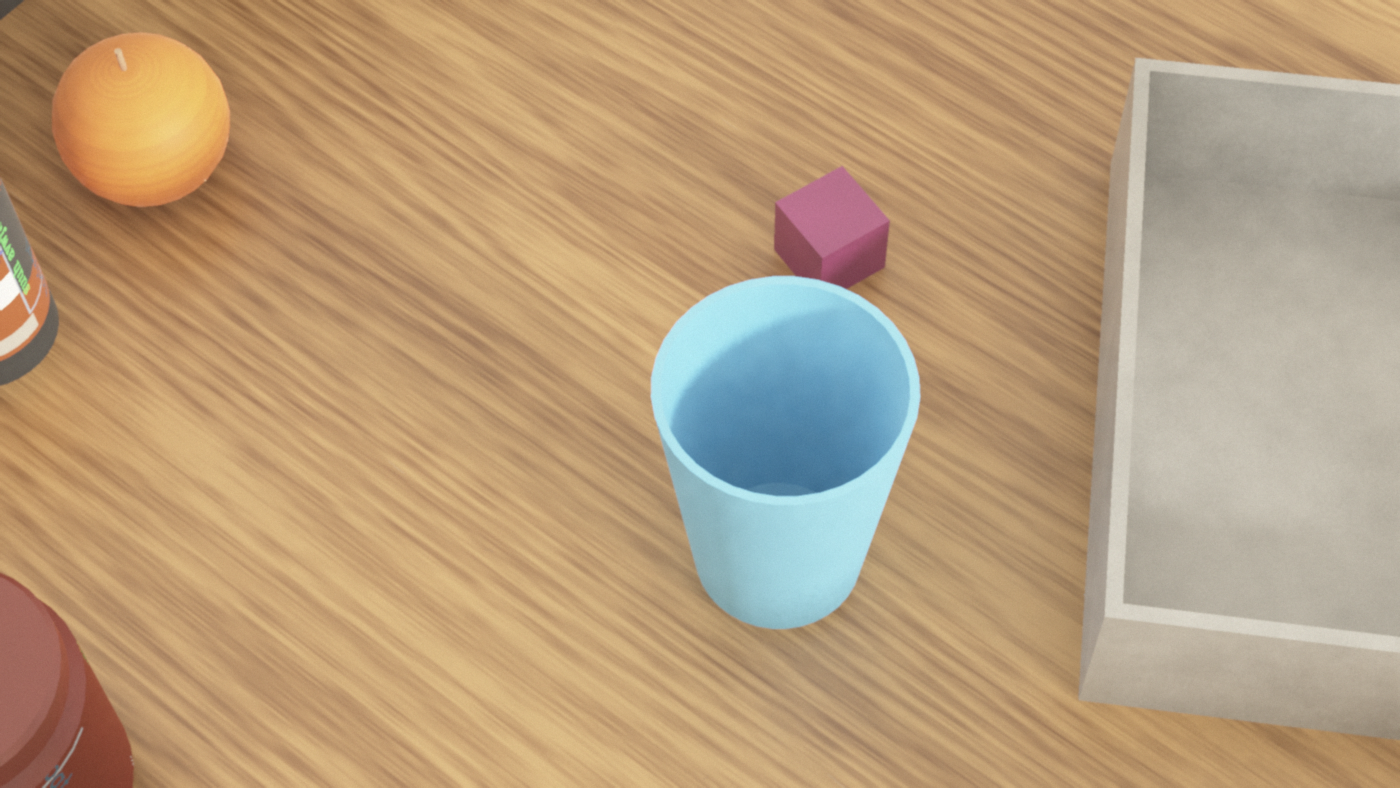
[request] Check whether the distance from the camera to the point at (1359, 668) is below 1.3 m. True or false?
[reply] true
[request] Based on this photo, what's the distance between the point at (1303, 673) and the cube seen at (831, 231)? Use meters. Digits only.
[reply] 0.236
[request] Say whether the point at (29, 607) sits closer to the lens than the cube seen at (831, 231) does. True or false?
[reply] true
[request] If I drew a straight line from the cup seen at (783, 429) to the point at (1359, 668), how long would it be? Use meters. Digits only.
[reply] 0.208
[request] How far is the cup seen at (783, 429) from me, looking through this camera? Use meters. Digits only.
[reply] 0.813
